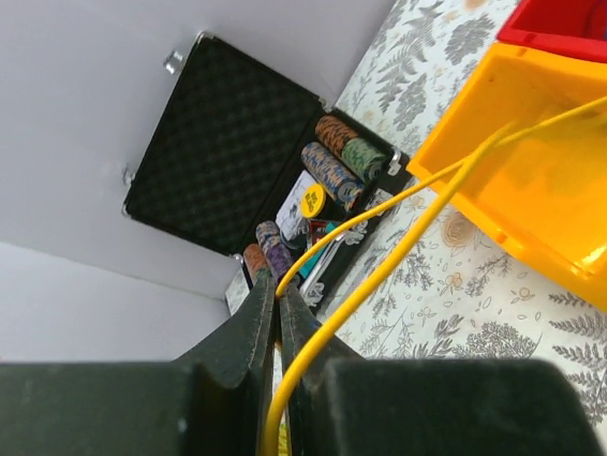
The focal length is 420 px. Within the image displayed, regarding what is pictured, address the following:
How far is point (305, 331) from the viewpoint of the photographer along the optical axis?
94 millimetres

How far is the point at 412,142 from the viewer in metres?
0.51

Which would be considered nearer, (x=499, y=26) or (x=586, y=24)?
(x=586, y=24)

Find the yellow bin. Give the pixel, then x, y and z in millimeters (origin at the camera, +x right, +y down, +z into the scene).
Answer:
(527,181), at (187, -39, 362)

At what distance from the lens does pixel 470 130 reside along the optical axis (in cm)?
36.3

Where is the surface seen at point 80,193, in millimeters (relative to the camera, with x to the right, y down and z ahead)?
(-348, -54, 639)

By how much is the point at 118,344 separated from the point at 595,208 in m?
0.60

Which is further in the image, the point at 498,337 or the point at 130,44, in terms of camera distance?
the point at 130,44

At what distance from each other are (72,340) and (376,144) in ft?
1.61

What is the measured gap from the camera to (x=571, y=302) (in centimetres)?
30.3

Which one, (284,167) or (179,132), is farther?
(284,167)

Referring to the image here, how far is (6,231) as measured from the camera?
630mm

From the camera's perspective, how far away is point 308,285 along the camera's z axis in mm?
482

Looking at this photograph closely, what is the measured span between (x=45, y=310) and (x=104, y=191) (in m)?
0.20

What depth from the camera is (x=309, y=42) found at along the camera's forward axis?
0.64m

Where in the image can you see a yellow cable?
(402, 252)

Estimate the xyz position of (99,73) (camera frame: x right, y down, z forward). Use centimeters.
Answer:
(-28.2, -21.3, 56.7)

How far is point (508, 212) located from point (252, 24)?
0.44 meters

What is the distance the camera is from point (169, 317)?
71.5 centimetres
